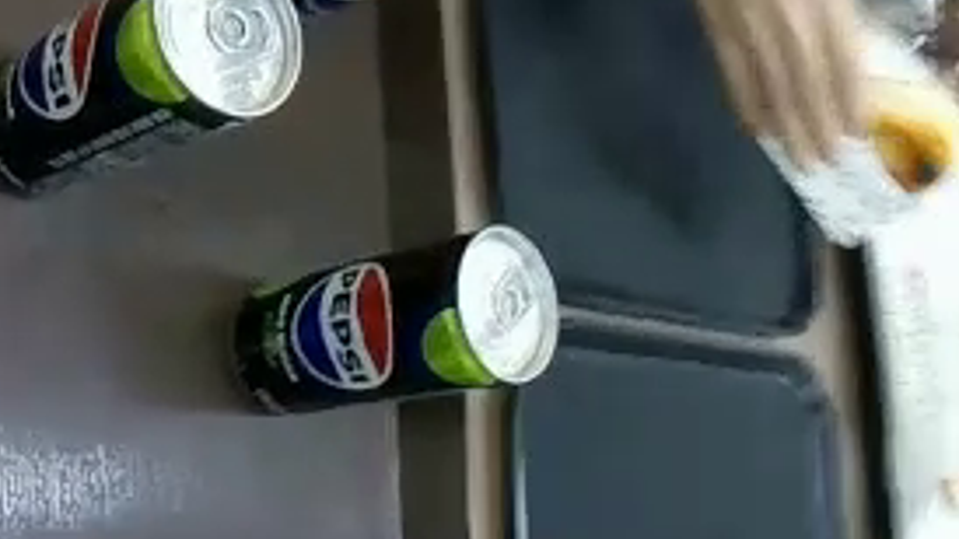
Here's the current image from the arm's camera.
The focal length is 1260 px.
Give the 3D distance separating the can at pixel <404, 323> and the brown tray at pixel <99, 516>. (Unit: inches) Leave out the unit. Answer: 4.9
Whats the length of the can at pixel <404, 323>
(Unit: inches) Leave out the unit. Answer: 4.7
To pick up the can at pixel <404, 323>, how wide is it across (inches)? Leave out the unit. Answer: 1.9
